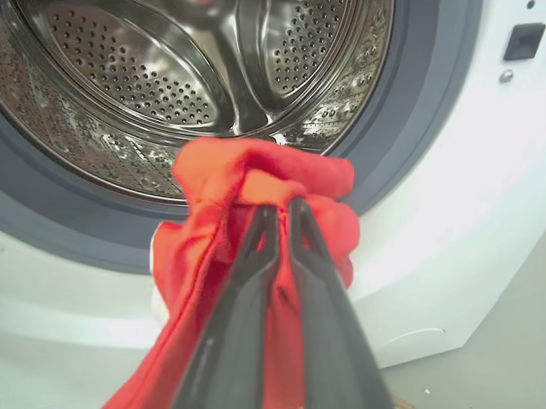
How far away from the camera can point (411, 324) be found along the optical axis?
0.39 meters

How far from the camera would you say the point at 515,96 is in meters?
0.21

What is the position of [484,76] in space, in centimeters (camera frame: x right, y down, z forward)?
(14.0, -8.5, 20.2)

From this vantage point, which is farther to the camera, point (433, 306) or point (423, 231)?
point (433, 306)

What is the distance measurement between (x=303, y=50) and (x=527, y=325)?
607 millimetres

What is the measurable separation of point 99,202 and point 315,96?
42.3cm

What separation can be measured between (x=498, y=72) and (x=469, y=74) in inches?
0.80

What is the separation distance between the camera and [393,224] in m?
0.29

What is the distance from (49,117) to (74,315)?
0.995ft

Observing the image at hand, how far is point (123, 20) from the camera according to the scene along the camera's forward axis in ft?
1.59

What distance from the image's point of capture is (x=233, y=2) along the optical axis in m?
0.48

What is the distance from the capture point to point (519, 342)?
506mm

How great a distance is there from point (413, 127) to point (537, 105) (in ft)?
0.30

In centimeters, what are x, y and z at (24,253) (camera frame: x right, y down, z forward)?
(-18.0, 3.6, 24.3)

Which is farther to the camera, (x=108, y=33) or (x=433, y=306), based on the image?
(x=108, y=33)

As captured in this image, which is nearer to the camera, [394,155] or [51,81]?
[394,155]

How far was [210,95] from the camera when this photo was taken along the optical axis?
57.6 cm

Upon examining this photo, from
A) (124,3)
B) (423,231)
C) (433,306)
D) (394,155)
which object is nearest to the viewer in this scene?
(394,155)

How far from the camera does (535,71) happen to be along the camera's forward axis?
7.96 inches

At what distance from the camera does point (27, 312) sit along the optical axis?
275mm

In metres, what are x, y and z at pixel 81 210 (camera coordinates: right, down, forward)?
(-0.149, 0.005, 0.260)

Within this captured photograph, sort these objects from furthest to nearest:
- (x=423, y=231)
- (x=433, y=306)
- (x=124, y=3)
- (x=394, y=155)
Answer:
(x=124, y=3), (x=433, y=306), (x=423, y=231), (x=394, y=155)

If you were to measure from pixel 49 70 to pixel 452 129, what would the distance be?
570 mm
